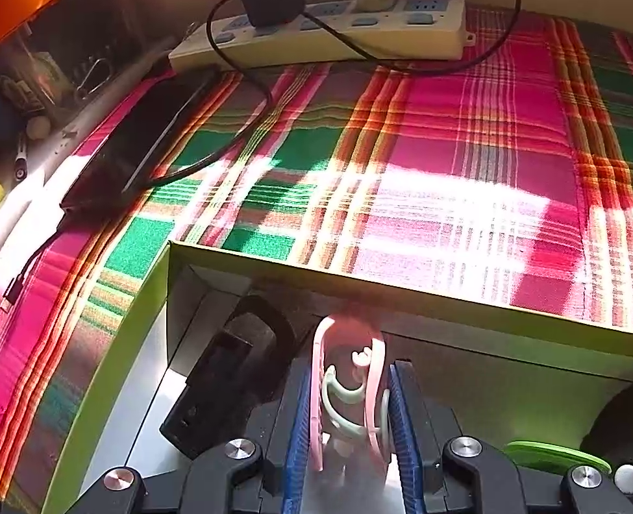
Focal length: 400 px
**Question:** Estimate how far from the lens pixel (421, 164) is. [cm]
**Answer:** about 19.1 cm

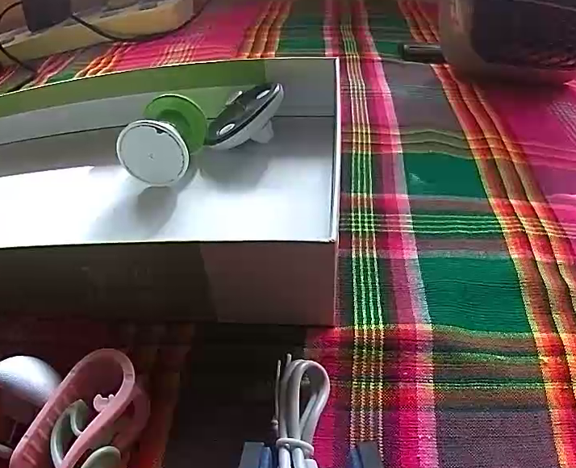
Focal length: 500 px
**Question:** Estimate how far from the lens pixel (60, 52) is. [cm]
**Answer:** about 45.1 cm

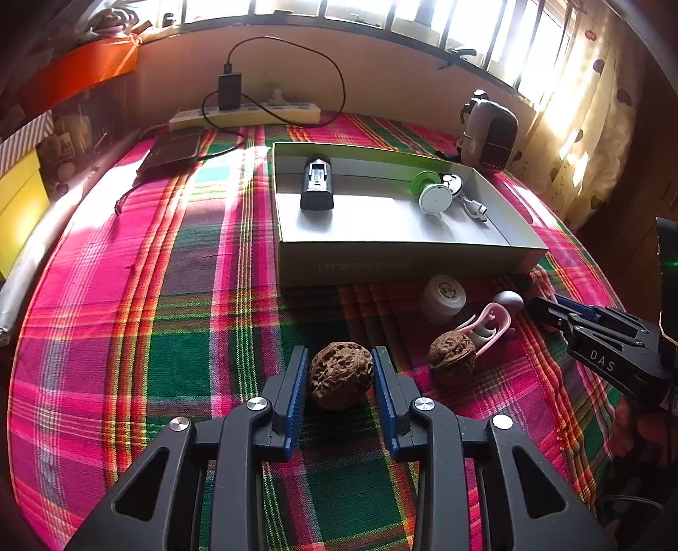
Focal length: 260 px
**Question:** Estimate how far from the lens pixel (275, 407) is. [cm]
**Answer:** about 7.7 cm

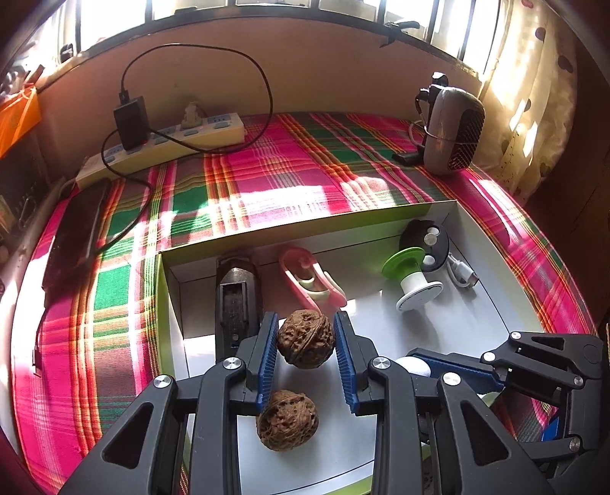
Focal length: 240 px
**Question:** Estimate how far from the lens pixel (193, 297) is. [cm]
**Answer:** about 14.0 cm

